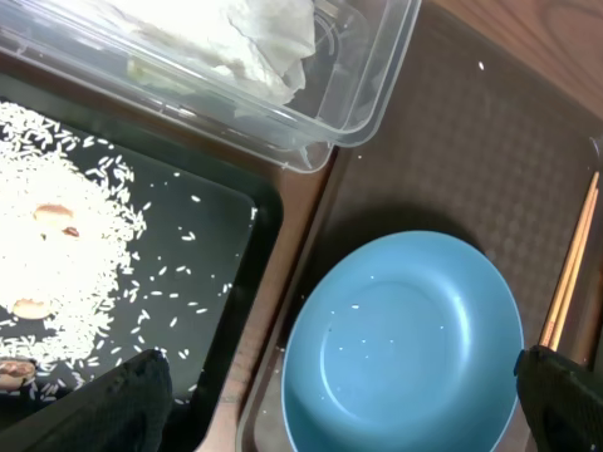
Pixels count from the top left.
Q: From the jaws, how far left or right is the blue dish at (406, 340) in cm? Answer in JSON. Positive means right.
A: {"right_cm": 5.5}
Q: Forward distance along the gripper's axis, fingertips to the blue dish in cm? Answer in JSON.
A: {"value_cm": 19.2}
